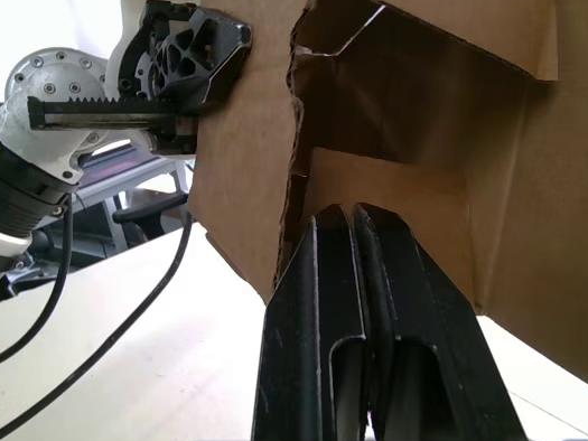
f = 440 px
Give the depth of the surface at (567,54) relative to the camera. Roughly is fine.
About 0.08m.
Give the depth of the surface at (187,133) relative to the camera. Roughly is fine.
About 0.16m.
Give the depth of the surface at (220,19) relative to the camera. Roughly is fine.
About 0.11m.
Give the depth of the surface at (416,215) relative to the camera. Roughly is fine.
About 0.11m.
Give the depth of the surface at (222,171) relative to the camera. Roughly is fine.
About 0.12m.
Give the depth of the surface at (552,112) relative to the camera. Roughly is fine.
About 0.09m.
